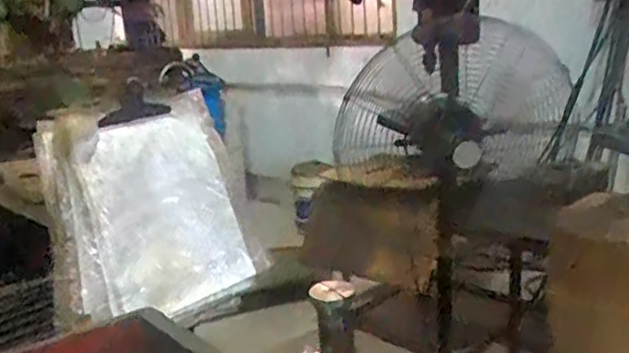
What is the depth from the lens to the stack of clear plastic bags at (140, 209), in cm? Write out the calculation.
Edge pixels: (54, 306), (271, 263)
True size across the line of sight ≈ 31.3 cm
Apparent size = √((271 - 54)² + (306 - 263)²) = 221 px
Focal length ≈ 640 px
Depth = focal length × true size / apparent size = 640 × 31.3 / 221 = 90.6 cm
